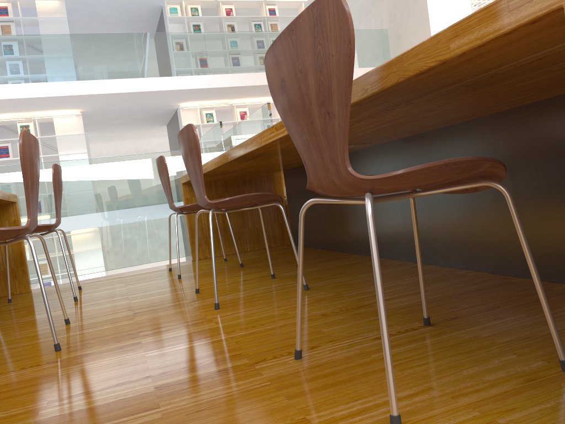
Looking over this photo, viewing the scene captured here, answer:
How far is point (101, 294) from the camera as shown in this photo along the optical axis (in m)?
2.52

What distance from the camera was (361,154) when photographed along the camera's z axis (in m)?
2.50

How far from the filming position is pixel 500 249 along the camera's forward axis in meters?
1.70

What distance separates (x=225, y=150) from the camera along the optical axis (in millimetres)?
3681

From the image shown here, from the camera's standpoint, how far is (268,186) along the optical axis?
3701 millimetres

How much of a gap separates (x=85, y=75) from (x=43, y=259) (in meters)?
5.39

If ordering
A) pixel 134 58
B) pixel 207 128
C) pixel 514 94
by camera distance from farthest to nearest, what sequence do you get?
pixel 207 128 → pixel 134 58 → pixel 514 94

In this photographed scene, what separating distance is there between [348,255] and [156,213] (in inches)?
58.0

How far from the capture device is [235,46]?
8.53 meters

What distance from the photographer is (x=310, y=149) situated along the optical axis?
0.97 meters

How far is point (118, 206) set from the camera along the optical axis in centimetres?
335

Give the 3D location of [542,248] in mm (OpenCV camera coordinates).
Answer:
(815, 115, 1533)

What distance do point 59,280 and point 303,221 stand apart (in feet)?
35.2

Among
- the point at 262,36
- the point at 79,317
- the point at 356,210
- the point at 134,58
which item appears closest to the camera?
the point at 79,317

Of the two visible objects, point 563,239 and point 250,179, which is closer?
point 563,239

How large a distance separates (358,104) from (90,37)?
25.6 feet

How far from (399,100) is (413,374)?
59cm

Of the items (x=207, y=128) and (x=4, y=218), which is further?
(x=207, y=128)

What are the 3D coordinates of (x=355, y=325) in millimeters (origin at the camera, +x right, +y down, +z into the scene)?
(199, 312, 1345)

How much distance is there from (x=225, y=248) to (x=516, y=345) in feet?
8.88

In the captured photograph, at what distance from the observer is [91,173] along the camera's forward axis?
3.29 m

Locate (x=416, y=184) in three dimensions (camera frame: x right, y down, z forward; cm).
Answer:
(23, -5, 84)

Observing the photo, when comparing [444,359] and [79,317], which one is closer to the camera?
[444,359]
